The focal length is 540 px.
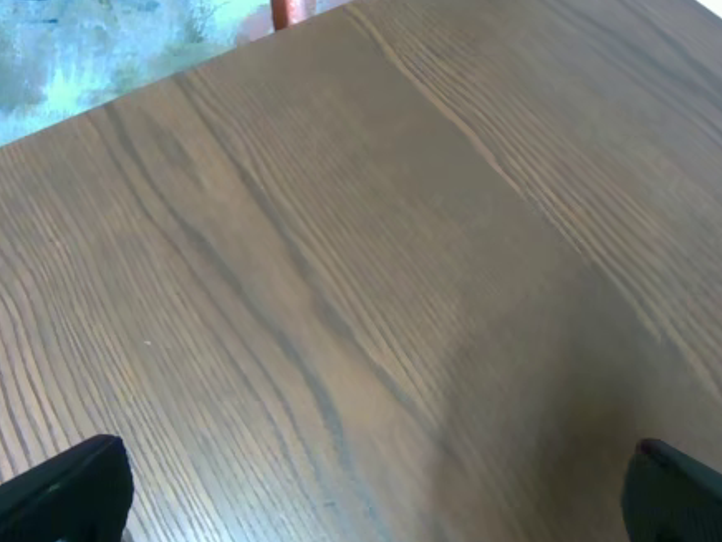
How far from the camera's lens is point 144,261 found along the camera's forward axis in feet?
1.413

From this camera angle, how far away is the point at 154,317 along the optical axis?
40.8 centimetres

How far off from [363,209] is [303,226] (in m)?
0.052

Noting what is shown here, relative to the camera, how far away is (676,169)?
0.476m

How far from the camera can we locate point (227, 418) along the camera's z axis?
0.372 metres

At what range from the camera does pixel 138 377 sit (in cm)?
38.7

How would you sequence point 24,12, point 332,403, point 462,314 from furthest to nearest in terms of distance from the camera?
1. point 24,12
2. point 462,314
3. point 332,403

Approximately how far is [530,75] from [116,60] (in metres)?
0.404

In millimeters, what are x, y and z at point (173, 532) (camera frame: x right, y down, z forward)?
(-119, 165, 339)

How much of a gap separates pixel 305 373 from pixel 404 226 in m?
0.147

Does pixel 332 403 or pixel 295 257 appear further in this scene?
pixel 295 257

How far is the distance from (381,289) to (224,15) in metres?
0.338

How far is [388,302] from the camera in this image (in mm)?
414

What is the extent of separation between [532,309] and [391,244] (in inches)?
4.79

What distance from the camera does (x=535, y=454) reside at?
14.17 inches

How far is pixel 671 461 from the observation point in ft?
0.263

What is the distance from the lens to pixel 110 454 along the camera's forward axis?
0.091 m

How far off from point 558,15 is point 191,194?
0.430m

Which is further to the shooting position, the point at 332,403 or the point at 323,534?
the point at 332,403

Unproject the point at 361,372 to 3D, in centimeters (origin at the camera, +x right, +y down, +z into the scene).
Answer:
(0.1, 7.3, 38.8)

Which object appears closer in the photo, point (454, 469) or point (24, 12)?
point (454, 469)

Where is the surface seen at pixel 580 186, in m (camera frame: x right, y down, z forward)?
(0.192, -0.074, 0.466)

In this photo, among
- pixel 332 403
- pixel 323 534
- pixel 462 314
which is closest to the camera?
pixel 323 534
